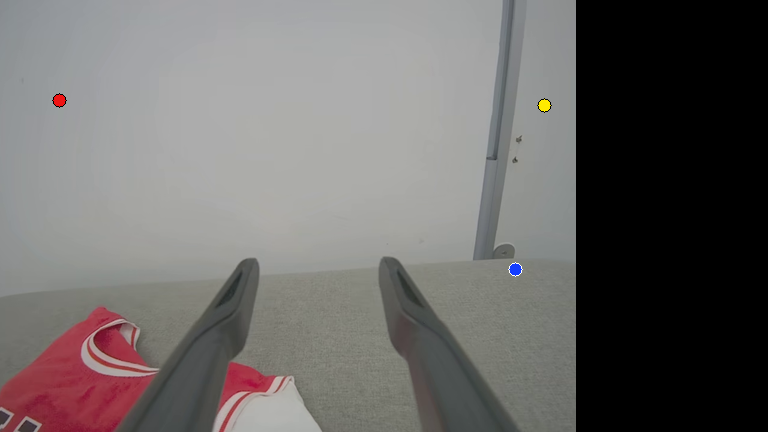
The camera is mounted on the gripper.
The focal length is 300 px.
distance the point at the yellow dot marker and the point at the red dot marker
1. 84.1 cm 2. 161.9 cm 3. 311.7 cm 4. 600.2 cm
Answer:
1. 84.1 cm
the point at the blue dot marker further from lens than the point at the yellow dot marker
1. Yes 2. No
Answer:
2. No
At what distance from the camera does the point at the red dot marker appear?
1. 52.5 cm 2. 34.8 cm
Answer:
1. 52.5 cm
